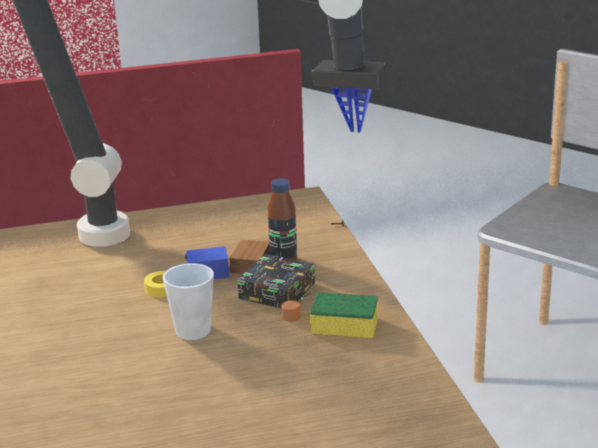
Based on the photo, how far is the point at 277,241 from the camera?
1.836 m

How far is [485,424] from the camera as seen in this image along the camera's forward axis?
282.9cm

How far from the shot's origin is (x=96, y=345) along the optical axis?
1.650 m

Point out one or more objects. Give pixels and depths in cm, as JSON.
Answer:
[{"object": "cylinder", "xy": [291, 310], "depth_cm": 168.4}, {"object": "bottle", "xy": [282, 221], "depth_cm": 181.8}]

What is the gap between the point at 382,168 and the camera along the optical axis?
438.4 cm

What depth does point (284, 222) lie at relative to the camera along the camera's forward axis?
182.0cm

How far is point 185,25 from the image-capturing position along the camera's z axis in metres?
4.971

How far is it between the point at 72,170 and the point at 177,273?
35.0 centimetres

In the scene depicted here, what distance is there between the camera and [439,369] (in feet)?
5.121

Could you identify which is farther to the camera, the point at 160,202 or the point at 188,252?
the point at 160,202

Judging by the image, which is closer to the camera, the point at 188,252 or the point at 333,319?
the point at 333,319

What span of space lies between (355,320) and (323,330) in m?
0.054

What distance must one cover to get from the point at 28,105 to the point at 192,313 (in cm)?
70.8

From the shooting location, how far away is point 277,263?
1.789 m

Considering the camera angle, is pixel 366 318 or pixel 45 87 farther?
pixel 45 87

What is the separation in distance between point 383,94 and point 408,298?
5.899 feet

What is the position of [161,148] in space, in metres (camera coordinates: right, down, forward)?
(-0.283, -0.154, 2.216)

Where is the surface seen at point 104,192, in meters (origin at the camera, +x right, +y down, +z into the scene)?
(-0.342, -0.056, 1.902)
